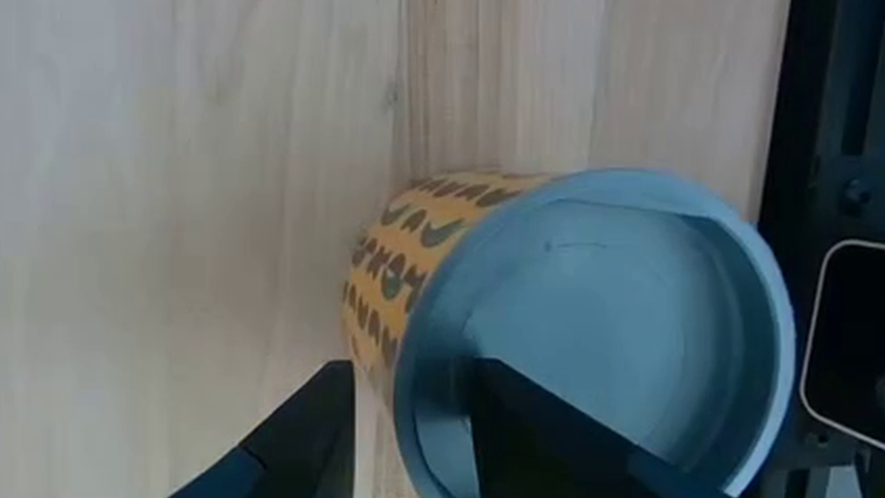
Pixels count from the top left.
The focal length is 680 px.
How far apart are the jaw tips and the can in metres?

0.034

